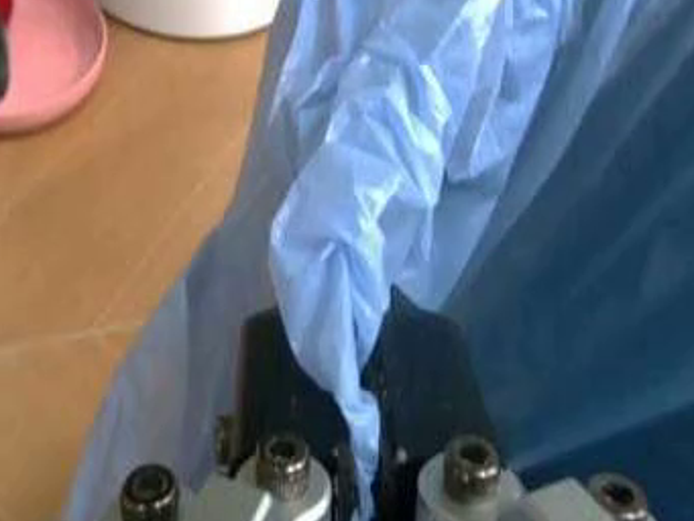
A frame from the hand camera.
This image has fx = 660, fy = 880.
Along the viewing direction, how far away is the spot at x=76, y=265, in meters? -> 0.615
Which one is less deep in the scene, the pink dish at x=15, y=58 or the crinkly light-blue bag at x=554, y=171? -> crinkly light-blue bag
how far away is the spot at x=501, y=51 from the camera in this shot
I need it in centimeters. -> 13.6
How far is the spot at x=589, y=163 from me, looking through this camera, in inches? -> 7.7
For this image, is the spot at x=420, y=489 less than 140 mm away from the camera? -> Yes
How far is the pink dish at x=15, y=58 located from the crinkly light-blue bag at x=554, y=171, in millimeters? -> 714
